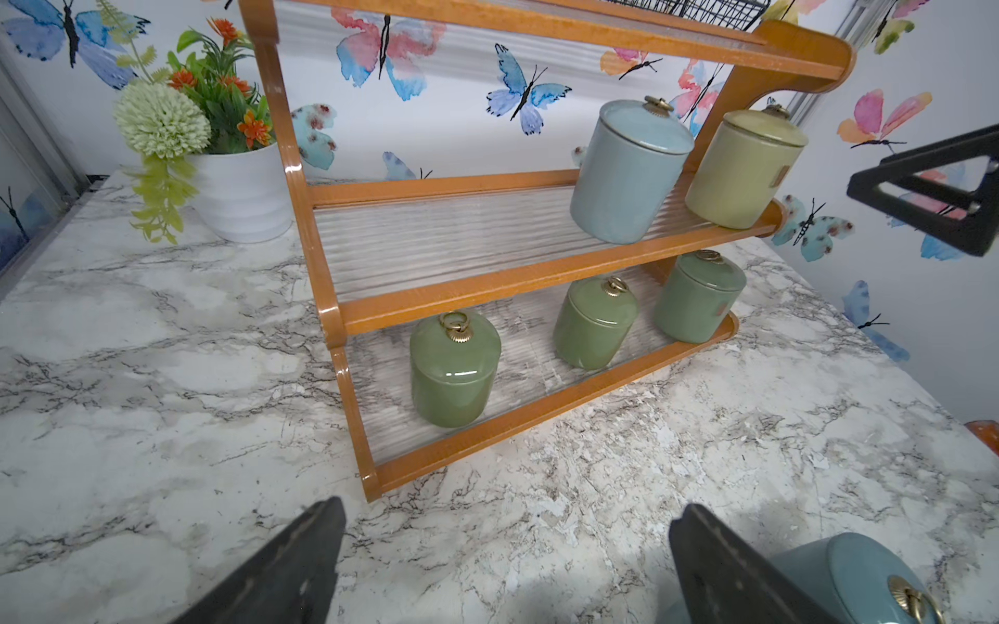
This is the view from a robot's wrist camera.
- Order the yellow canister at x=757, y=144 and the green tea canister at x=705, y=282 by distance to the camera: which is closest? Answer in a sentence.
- The yellow canister is nearer the lens.
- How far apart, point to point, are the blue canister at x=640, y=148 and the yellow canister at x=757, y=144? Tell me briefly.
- Best guess: 14.9 cm.
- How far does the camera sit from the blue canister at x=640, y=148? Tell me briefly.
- Estimated at 25.8 cm.
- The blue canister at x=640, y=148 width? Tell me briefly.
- Looks like 7.5 cm.
